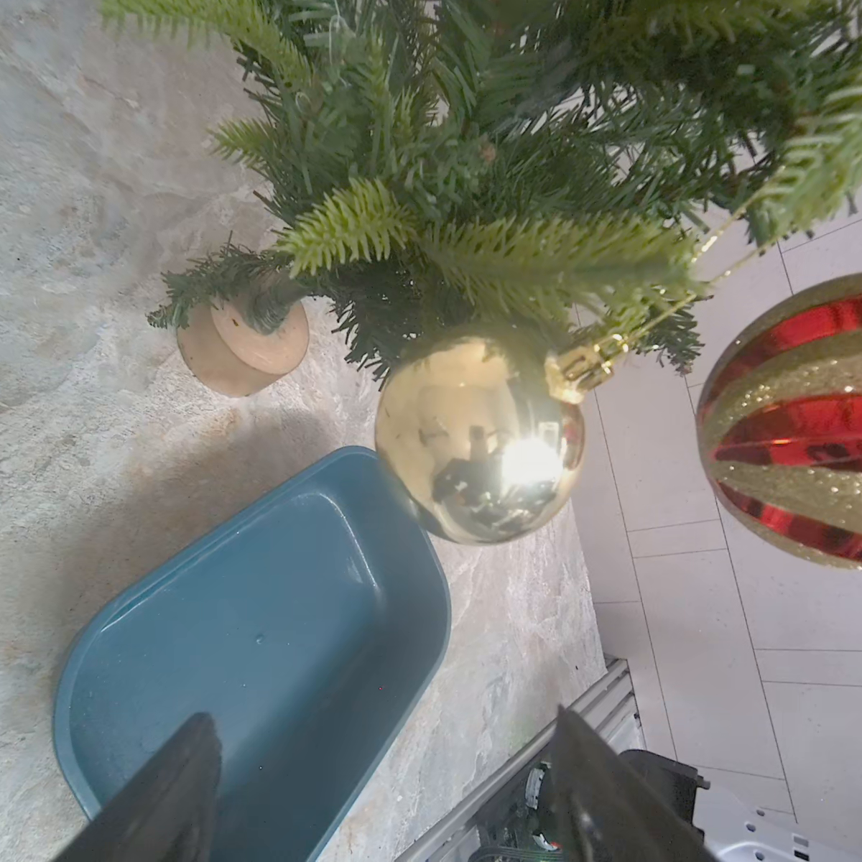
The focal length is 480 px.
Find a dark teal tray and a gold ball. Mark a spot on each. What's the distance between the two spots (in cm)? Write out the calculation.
Dark teal tray: at (286, 630), depth ≈ 33.2 cm
Gold ball: at (477, 423), depth ≈ 11.6 cm
Difference in the image plane ≈ 15.2 cm
Depth difference = 33.2 − 11.6 = 21.6 cm
Distance = √(difference in the image plane² + depth difference²) = √(15.2² + 21.6²) = 26.4 cm
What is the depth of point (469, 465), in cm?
11.8
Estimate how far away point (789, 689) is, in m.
0.612
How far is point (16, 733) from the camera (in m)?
0.224
